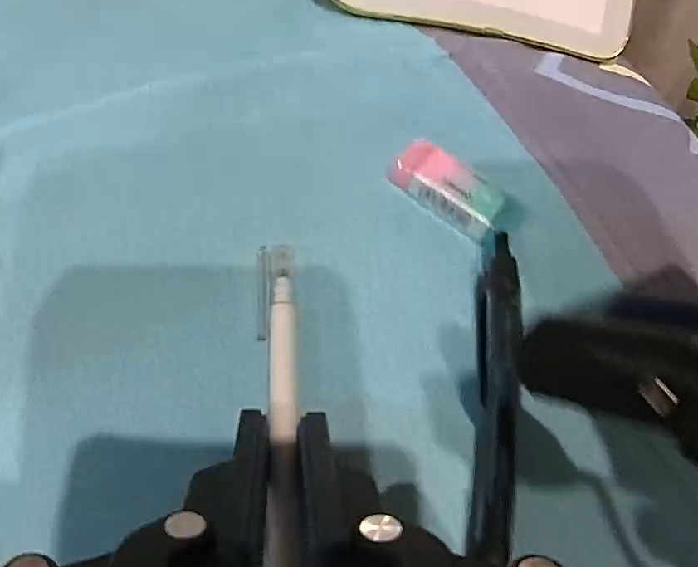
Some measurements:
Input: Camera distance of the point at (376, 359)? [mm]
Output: roughly 143 mm
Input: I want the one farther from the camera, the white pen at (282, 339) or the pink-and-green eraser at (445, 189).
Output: the pink-and-green eraser
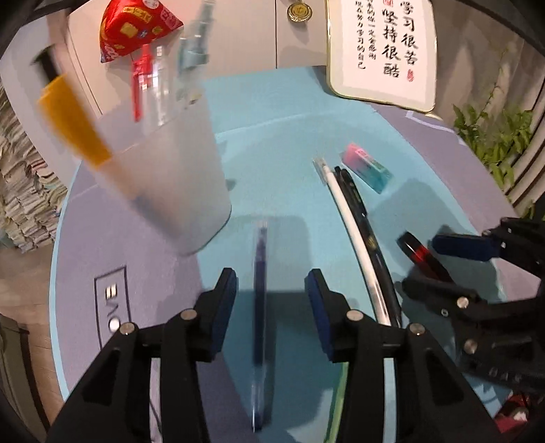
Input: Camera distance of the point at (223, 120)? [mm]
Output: roughly 229 mm
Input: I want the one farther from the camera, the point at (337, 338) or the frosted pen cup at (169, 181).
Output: the frosted pen cup at (169, 181)
